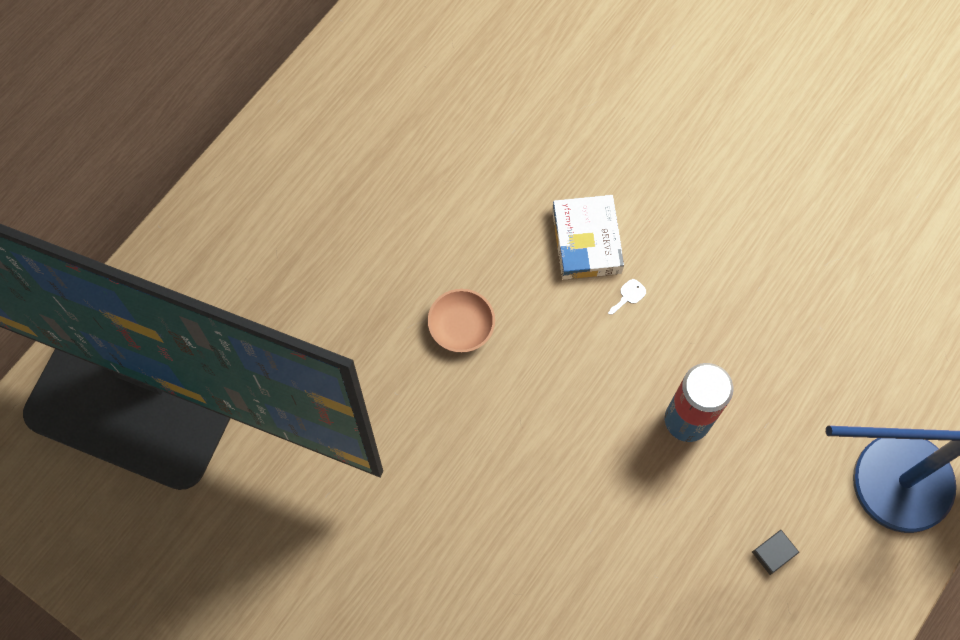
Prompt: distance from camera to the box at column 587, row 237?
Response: 1.48m.

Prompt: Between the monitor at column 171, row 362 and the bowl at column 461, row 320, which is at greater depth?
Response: The bowl.

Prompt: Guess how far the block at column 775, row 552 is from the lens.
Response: 1.37m.

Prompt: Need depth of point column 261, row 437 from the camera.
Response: 1.42m.

